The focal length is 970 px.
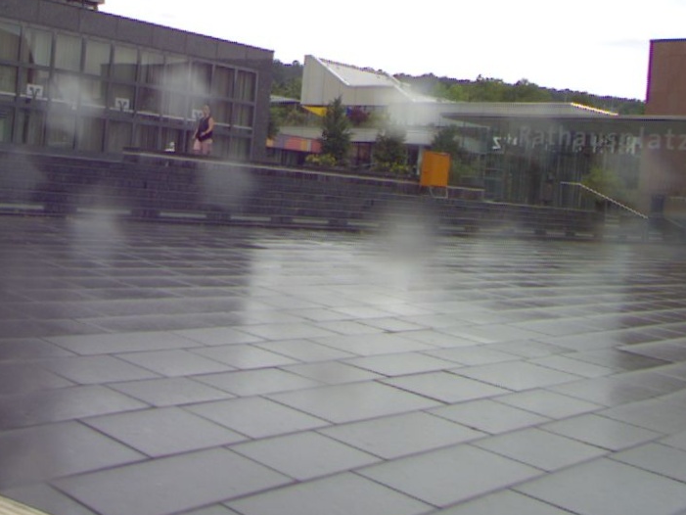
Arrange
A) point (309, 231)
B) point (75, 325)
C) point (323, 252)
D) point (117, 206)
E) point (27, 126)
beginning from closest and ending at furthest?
point (75, 325) < point (323, 252) < point (117, 206) < point (309, 231) < point (27, 126)

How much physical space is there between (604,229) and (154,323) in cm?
2930

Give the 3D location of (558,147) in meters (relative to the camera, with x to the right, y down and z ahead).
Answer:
(9.09, -4.72, 44.68)

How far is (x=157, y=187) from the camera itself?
64.3 feet

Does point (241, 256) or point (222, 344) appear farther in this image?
point (241, 256)

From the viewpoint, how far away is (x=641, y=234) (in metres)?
36.8

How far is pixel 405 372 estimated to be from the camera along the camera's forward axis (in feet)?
24.3

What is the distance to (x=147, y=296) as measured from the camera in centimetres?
899

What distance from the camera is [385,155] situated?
6980 cm

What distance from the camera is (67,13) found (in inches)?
952

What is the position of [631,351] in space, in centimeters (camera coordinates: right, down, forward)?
(267, 83, 1012)

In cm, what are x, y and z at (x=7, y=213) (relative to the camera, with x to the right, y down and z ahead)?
(-536, -65, 1484)

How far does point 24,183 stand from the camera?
16.4m

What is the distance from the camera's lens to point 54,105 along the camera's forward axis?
80.1 feet

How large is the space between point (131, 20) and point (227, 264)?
15611 millimetres

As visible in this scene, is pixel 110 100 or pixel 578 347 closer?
pixel 578 347

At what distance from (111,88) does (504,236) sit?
37.8ft

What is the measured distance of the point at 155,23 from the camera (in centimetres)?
2658

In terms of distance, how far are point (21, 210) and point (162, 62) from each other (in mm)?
12958

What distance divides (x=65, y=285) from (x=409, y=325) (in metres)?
3.32

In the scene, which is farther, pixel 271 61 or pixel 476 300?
pixel 271 61

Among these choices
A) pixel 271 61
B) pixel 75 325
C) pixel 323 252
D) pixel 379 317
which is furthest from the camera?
pixel 271 61

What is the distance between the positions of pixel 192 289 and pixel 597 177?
3200 cm
